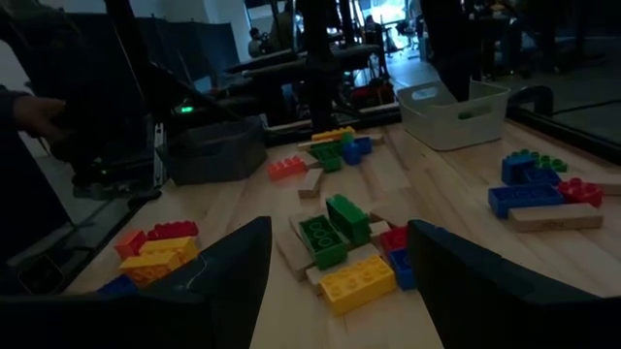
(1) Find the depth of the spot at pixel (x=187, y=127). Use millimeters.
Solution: Depth: 729 mm.
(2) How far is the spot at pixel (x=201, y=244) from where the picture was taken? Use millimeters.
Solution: 427 mm from the camera.
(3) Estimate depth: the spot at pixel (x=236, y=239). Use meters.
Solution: Roughly 0.085 m from the viewpoint.
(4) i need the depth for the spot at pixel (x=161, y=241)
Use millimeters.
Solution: Its depth is about 392 mm.
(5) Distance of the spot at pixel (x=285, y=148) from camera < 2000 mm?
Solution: yep
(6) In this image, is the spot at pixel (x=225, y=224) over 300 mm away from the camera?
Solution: yep
